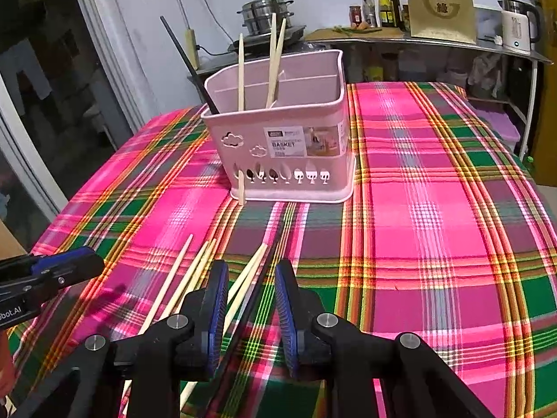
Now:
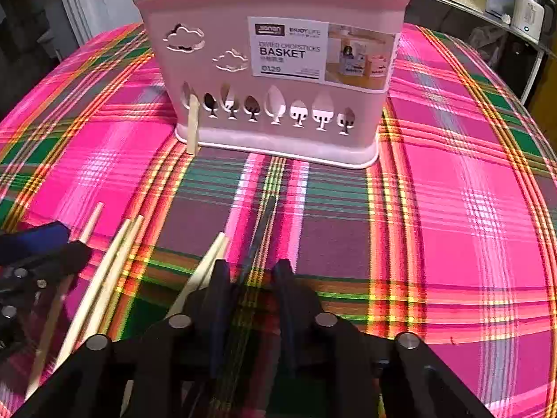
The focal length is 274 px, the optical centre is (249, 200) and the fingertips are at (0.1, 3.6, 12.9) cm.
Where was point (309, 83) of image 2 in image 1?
[300, 159]
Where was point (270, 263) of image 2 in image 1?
[286, 256]
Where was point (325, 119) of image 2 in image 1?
[313, 176]
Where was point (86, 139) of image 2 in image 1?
[169, 199]
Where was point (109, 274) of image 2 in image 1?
[196, 270]
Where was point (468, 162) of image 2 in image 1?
[418, 185]
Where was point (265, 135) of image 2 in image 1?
[283, 190]
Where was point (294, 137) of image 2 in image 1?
[298, 189]
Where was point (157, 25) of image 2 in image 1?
[217, 133]
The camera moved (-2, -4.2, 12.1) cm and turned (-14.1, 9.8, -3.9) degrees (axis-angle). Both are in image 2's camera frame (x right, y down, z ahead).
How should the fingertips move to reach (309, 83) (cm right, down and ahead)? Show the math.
Same point in image 1: (300, 159)
Lens distortion: small
Without the rotation = (300, 159) rotated by (14.1, -9.8, 3.9) degrees = (259, 90)
Parallax in x = 259 - 309 = -50 px
Pixels from centre = 259 - 249 = 10 px
Depth = (focal length * move right - pixels from centre * move ahead) / parallax = (274 * (-2) - 10 * 12.1) / (-50) = (-548 - 121) / (-50) = -669 / (-50) = 13.4 cm
Right of the camera: about 3.2 cm
Down from the camera: about -6.2 cm
From the fingertips = (right, down, depth) - fingertips = (3.2, -6.2, 13.4) - (0.1, 3.6, 12.9) = (3.1, -9.8, 0.5) cm
Between the fingers? no
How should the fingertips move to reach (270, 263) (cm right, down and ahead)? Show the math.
Same point in image 1: (286, 256)
Lens distortion: small
Without the rotation = (286, 256) rotated by (14.1, -9.8, 3.9) degrees = (237, 188)
Parallax in y = 188 - 263 = -75 px
Pixels from centre = 188 - 200 = -12 px
Depth = (focal length * move down - pixels from centre * move ahead) / parallax = (274 * (-4.2) - (-12) * 12.1) / (-75) = (-1150.8 - (-145.2)) / (-75) = -1005.6 / (-75) = 13.4 cm
Right of the camera = (x - centre x) * depth / focal length = (270 - 249) * 13.4 / 274 = 1.0 cm
Down from the camera = (y - centre y) * depth / focal length = (263 - 200) * 13.4 / 274 = 3.1 cm
From the fingertips = (right, down, depth) - fingertips = (1.0, 3.1, 13.4) - (0.1, 3.6, 12.9) = (0.9, -0.5, 0.5) cm
Between the fingers? yes
